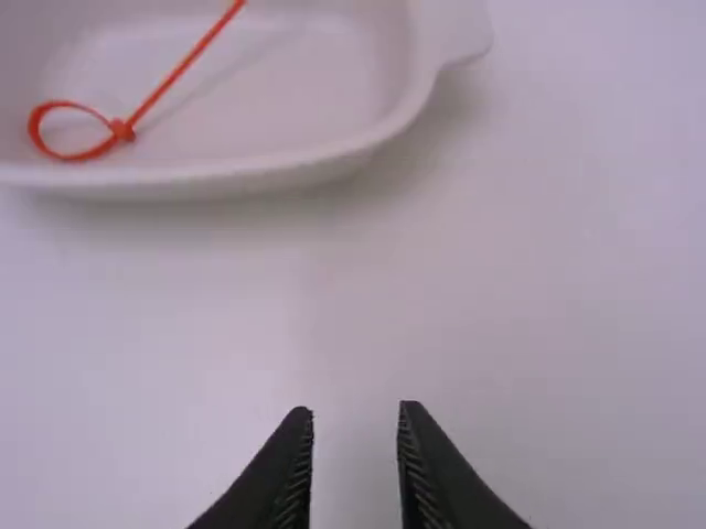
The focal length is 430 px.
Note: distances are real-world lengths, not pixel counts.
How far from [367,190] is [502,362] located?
8.6cm

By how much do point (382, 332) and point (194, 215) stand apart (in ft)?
0.298

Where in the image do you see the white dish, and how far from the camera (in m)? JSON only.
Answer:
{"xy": [331, 143], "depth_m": 0.141}

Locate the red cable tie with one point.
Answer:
(175, 73)

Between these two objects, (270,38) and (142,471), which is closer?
(142,471)

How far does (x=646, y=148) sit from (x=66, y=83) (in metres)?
0.272

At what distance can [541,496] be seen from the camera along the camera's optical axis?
13.4cm

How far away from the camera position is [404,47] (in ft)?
0.559

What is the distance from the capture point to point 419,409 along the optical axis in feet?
0.284

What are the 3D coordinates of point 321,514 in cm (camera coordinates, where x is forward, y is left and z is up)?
(13.3, 1.0, -7.6)

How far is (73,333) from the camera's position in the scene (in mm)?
159

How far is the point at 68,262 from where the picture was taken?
171mm

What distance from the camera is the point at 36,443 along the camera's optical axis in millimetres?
143

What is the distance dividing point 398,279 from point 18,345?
5.61 inches

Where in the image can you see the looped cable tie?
(119, 131)

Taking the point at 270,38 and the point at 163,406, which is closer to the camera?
the point at 163,406

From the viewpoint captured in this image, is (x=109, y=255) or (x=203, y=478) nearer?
(x=203, y=478)

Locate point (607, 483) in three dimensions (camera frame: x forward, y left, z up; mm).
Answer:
(135, -80, -67)

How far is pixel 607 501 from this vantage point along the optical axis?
0.435 feet

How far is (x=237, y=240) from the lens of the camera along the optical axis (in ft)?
0.568
